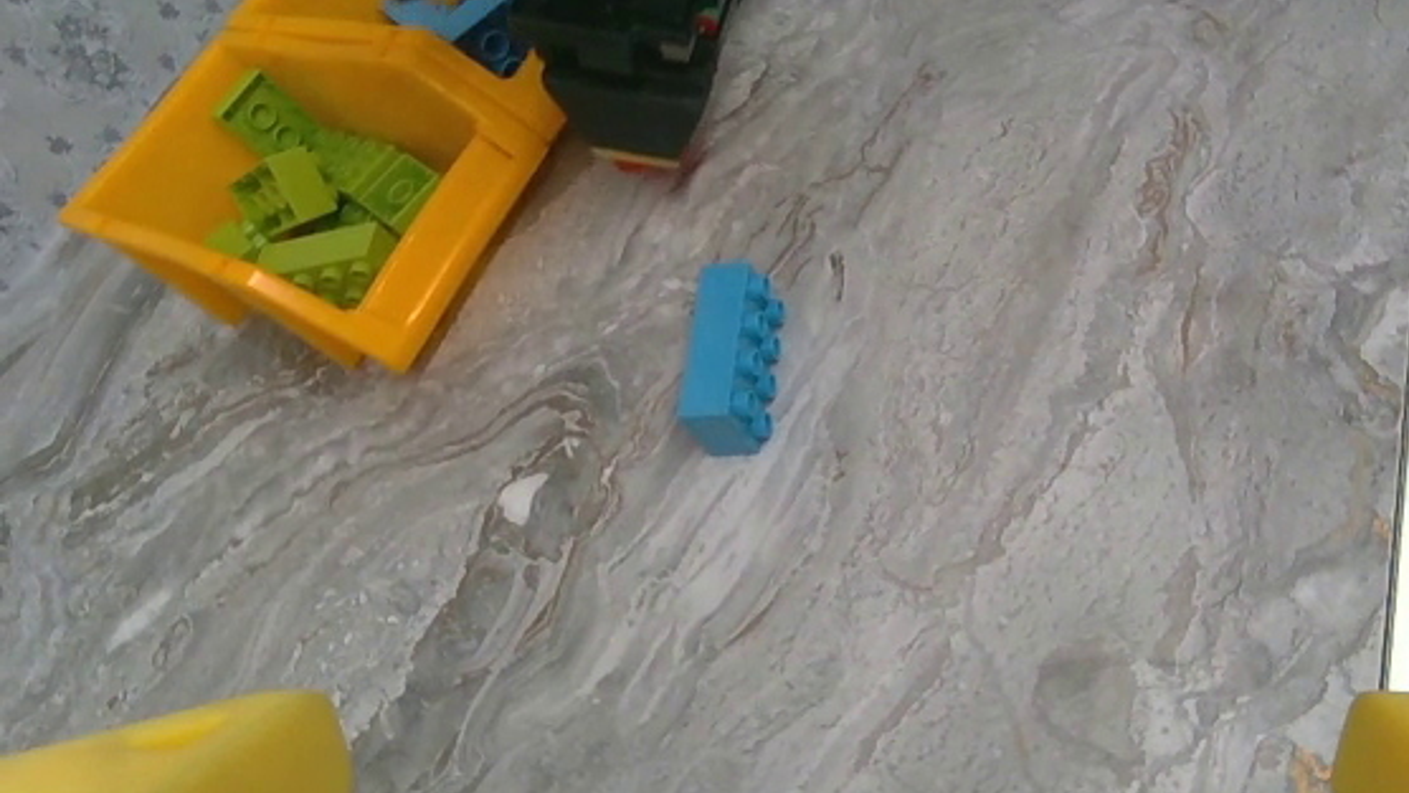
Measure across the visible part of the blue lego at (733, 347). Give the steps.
Real size ≈ 7.0 cm
Edges: (720, 455), (744, 262)
Apparent size = sqrt((744 - 720)^2 + (455 - 262)^2) = 194 px
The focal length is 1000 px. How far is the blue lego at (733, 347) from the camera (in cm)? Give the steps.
Distance = focal length * real size / apparent size = 1000 * 7.0 / 194 = 36.1 cm
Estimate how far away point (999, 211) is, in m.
0.38
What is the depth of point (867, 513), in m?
0.33
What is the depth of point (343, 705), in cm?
35.8
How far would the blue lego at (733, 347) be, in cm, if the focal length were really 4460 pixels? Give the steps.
Distance = focal length * real size / apparent size = 4460 * 7.0 / 194 = 160.9 cm
